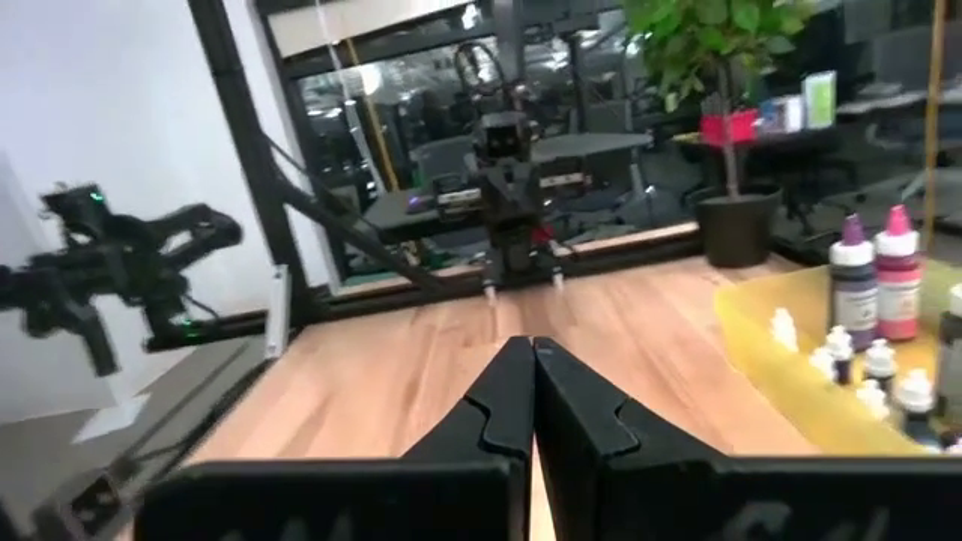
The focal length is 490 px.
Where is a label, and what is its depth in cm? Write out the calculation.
Position in the image: (857, 307)
Edge pixels: (834, 309), (877, 309)
Size in the image = 877 − 834 = 43 px
Actual size ≈ 3.6 cm
Distance from the camera = focal length × actual size ÷ size in the image = 490 × 3.6 ÷ 43 = 41.0 cm
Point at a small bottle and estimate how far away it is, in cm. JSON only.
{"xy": [880, 355], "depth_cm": 35.8}
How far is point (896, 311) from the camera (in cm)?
42.9
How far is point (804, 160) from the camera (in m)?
2.834
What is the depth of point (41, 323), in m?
0.674
